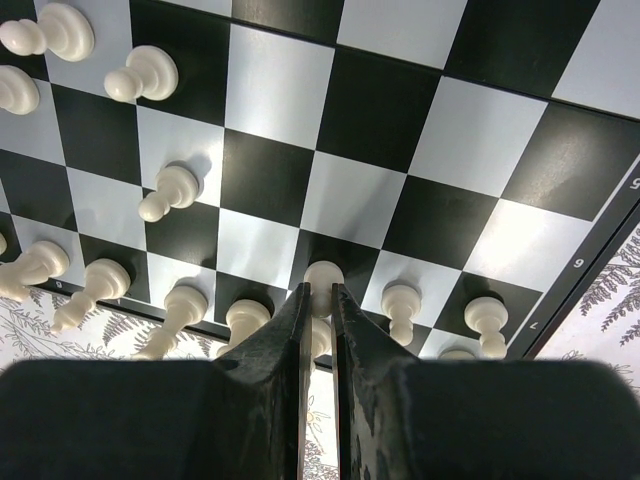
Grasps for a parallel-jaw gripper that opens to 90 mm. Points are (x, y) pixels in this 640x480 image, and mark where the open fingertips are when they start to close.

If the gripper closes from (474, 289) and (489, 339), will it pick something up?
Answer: Yes

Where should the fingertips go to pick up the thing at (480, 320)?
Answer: [[476, 271], [492, 353]]

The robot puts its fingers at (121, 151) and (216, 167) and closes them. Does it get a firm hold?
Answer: No

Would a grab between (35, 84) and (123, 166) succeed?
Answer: No

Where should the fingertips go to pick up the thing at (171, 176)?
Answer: [[137, 151], [211, 226]]

